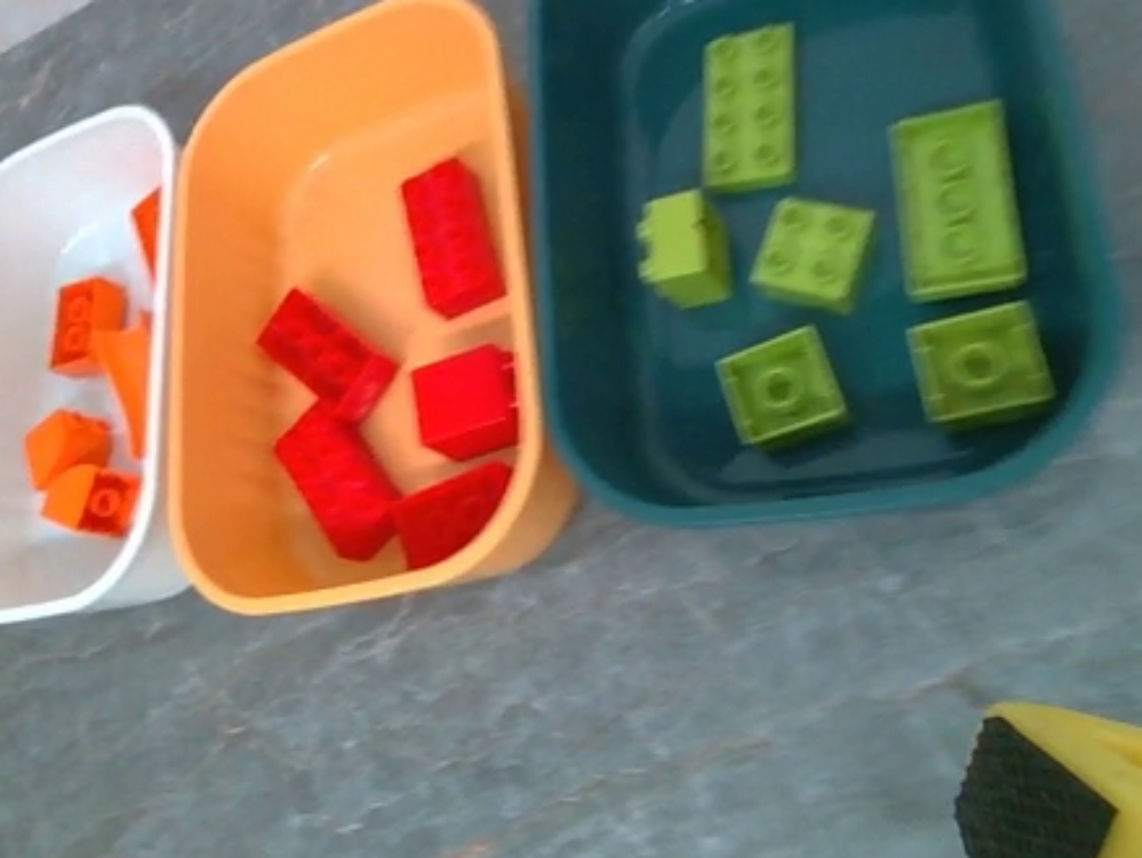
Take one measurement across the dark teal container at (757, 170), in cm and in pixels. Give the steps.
True span ≈ 16.4 cm
Edge pixels: (535, 208), (1081, 117)
Apparent span = √((1081 − 535)² + (208 − 117)²) = 554 px
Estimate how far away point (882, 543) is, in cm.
33.2
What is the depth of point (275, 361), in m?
0.47
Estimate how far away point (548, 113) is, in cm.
37.4
